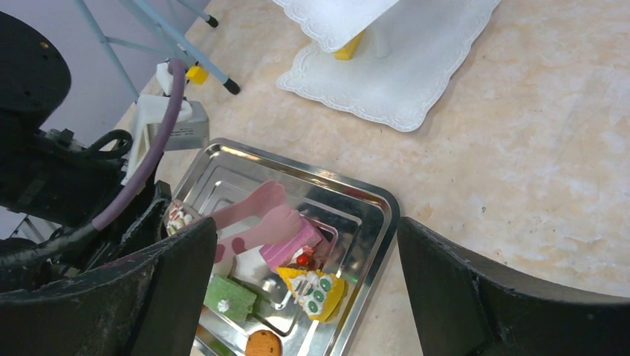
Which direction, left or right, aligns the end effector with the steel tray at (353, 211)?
My answer: right.
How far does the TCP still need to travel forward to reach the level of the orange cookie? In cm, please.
1.0 cm ahead.
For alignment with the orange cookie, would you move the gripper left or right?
Left, no doubt.
